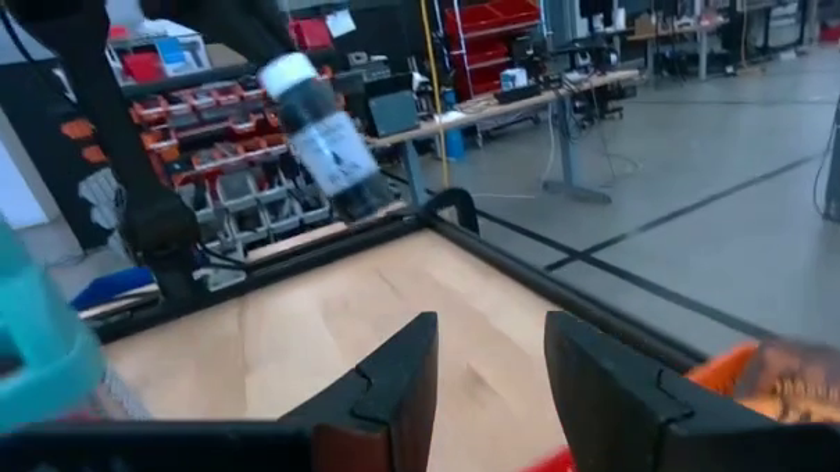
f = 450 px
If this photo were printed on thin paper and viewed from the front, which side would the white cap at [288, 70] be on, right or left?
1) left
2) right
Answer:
1
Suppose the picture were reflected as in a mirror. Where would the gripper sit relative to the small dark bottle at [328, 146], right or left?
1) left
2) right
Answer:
1
